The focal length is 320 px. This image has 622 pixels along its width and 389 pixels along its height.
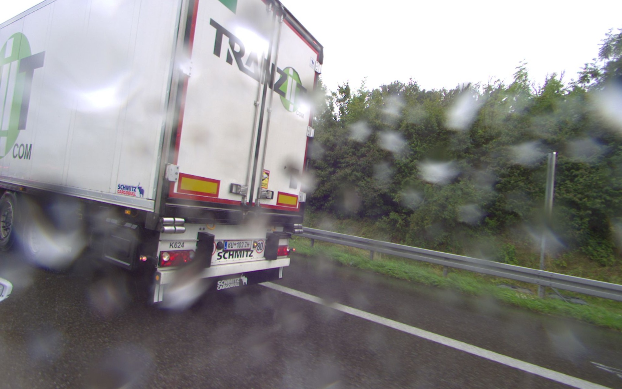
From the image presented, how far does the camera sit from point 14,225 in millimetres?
4680

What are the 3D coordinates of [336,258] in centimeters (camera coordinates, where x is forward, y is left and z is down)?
(925, -70, 153)

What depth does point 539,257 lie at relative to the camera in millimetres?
10246

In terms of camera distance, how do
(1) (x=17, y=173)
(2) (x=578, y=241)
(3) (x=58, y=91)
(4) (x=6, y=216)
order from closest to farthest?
1. (3) (x=58, y=91)
2. (1) (x=17, y=173)
3. (4) (x=6, y=216)
4. (2) (x=578, y=241)

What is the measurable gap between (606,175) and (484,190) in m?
3.28

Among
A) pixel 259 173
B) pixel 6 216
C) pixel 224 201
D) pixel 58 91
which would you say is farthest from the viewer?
pixel 6 216

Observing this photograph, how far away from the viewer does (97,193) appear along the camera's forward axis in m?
3.70

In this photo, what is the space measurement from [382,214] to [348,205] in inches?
60.1

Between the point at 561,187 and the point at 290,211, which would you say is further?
the point at 561,187

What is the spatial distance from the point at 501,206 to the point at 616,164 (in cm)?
314

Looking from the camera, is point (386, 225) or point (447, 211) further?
point (386, 225)

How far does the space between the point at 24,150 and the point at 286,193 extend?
421cm

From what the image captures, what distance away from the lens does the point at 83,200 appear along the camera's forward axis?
3.79 m

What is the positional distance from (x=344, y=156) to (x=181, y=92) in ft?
34.9

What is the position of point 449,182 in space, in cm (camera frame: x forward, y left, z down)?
(1220, -522, -76)

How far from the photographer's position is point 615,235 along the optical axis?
383 inches

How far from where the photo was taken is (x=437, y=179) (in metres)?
12.4

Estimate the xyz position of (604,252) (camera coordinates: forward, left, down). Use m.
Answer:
(9.64, -8.82, 1.44)

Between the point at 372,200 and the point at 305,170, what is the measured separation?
25.7ft

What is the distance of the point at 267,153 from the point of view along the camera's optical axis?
432 centimetres

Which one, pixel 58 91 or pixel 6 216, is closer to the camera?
pixel 58 91

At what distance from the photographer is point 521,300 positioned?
6.87m

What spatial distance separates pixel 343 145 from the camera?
13816 mm
